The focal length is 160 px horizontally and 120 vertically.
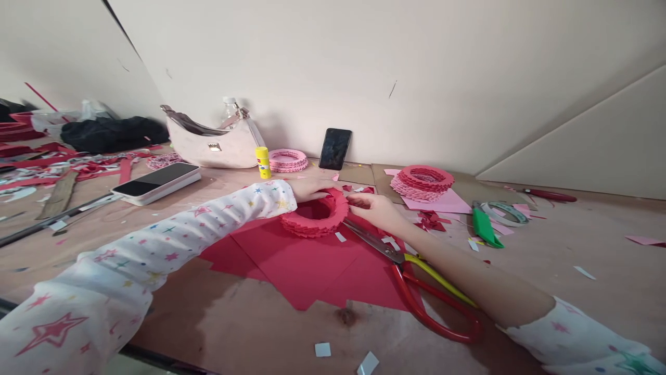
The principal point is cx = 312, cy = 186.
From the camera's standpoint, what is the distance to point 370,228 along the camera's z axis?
32.5 cm

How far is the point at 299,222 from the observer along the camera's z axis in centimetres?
26.1

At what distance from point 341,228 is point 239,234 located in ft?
0.617

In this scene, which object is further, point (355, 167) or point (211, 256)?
point (355, 167)

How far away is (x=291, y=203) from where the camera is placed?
0.855ft

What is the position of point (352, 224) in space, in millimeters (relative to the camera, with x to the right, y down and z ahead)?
(80, 101, 324)

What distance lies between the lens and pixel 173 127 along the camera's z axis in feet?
1.343

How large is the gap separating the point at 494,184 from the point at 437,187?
1.119ft

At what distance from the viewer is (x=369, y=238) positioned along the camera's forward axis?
0.297m

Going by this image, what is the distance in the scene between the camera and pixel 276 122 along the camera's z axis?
526 mm

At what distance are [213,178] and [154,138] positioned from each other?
489 millimetres

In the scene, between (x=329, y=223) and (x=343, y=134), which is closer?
(x=329, y=223)

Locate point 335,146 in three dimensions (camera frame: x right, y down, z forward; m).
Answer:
(0.071, -0.162, 0.504)

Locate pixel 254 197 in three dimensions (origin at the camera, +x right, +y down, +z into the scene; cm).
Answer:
(-8.6, 2.2, 24.2)

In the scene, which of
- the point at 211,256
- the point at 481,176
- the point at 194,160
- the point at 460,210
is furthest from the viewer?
the point at 481,176

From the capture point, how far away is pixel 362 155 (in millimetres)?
572

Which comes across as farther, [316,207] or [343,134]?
[343,134]

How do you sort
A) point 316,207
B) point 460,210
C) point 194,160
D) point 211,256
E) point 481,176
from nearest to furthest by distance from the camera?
point 211,256 < point 316,207 < point 460,210 < point 194,160 < point 481,176

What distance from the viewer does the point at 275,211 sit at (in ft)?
0.859

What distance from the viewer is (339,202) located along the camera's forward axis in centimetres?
29.9

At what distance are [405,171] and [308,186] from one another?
0.282 m

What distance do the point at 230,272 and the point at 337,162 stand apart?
1.430 feet

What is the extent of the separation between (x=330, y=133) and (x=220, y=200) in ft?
1.291
